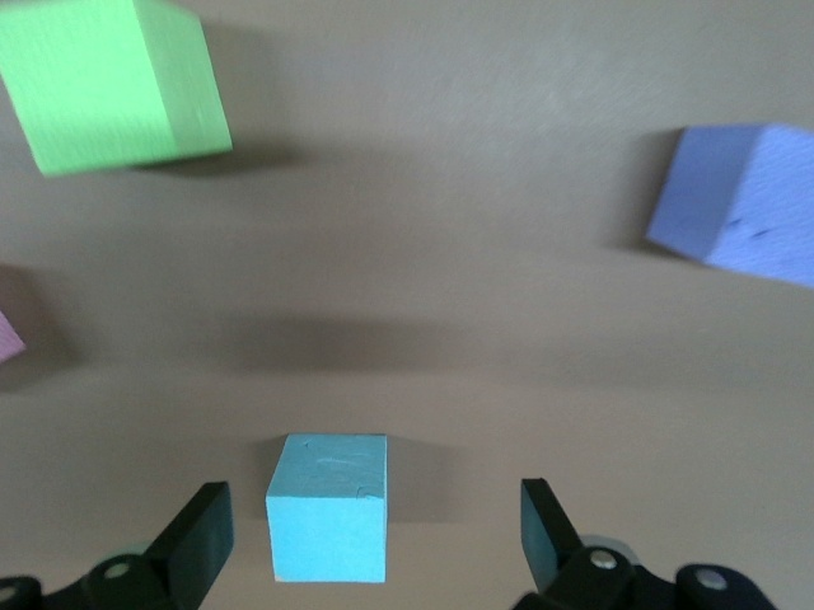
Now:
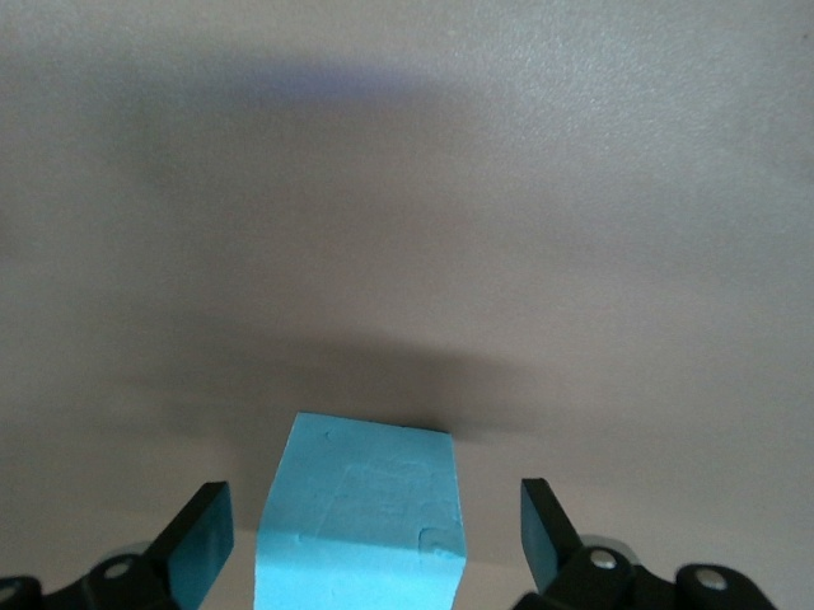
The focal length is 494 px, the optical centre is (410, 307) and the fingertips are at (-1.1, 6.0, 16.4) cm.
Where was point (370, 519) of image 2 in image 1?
[330, 485]
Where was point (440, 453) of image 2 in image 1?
[377, 447]
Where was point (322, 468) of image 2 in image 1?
[303, 463]
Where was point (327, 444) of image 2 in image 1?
[307, 449]
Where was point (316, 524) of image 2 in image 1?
[299, 491]
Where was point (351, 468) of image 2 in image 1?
[321, 460]
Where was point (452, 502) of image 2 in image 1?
[380, 473]
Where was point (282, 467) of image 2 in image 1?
[280, 464]
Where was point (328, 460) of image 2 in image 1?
[307, 458]
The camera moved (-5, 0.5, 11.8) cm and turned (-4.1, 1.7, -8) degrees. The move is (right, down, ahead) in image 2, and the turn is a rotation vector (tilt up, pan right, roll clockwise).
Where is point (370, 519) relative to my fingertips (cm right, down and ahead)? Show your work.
In image 1: (330, 485)
Lens distortion: small
Corrected for the turn = (330, 485) rotated by (4.1, -1.7, 8) degrees = (296, 433)
Parallax in y = 433 - 519 = -86 px
Pixels from centre = 433 - 307 = 126 px
Depth = (focal length × move down - pixels from centre × move ahead) / parallax = (494 × 0.5 - 126 × 11.8) / (-86) = (247 - 1486.8) / (-86) = -1239.8 / (-86) = 14.4 cm
Right of the camera = (x - centre x) × depth / focal length = (370 - 410) × 14.4 / 494 = -1.2 cm
Down from the camera = (y - centre y) × depth / focal length = (519 - 307) × 14.4 / 494 = 6.2 cm
From the fingertips = (right, down, depth) - fingertips = (-1.2, 6.2, 14.4) - (-1.1, 6.0, 16.4) = (-0.1, 0.2, -2.0) cm
Between the fingers? yes
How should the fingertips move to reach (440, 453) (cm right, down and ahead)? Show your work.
In image 1: (377, 447)
Lens distortion: small
Corrected for the turn = (377, 447) rotated by (4.1, -1.7, 8) degrees = (346, 403)
Parallax in x = 346 - 440 = -94 px
Pixels from centre = 346 - 410 = -64 px
Depth = (focal length × move right - pixels from centre × move ahead) / parallax = (494 × (-5) - (-64) × 11.8) / (-94) = (-2470 - (-755.2)) / (-94) = -1714.8 / (-94) = 18.2 cm
Right of the camera = (x - centre x) × depth / focal length = (440 - 410) × 18.2 / 494 = 1.1 cm
Down from the camera = (y - centre y) × depth / focal length = (453 - 307) × 18.2 / 494 = 5.4 cm
From the fingertips = (right, down, depth) - fingertips = (1.1, 5.4, 18.2) - (-1.1, 6.0, 16.4) = (2.2, -0.6, 1.8) cm
Between the fingers? no
